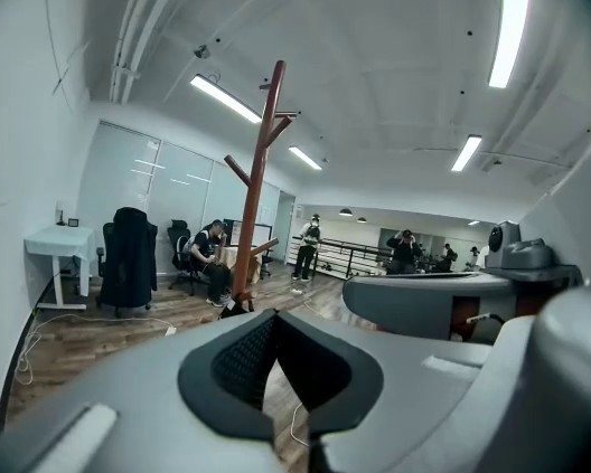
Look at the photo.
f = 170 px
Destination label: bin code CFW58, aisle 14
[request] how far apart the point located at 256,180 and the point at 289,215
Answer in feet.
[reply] Between the point located at 256,180 and the point at 289,215, the distance is 16.5 ft.
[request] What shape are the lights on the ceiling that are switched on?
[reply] They are long, narrow rectangles.
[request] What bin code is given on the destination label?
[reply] Bin code CFW58
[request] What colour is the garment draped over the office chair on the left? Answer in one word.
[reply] Black
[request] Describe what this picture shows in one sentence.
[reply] A wide-angle view of an indoor room with a wooden floor, a wooden post with short branches, office chairs, a few people, and grey robot parts in the foreground.
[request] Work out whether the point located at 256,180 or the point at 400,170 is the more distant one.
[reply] Seen from the camera, of the point located at 256,180 and the point at 400,170 the further one is the point at 400,170.
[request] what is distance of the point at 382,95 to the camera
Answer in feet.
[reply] The point at 382,95 sits 7.2 ft from the camera.
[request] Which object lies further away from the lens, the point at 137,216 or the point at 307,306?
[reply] Comparing the point at 307,306 and the point at 137,216, the more distant object is the point at 307,306.
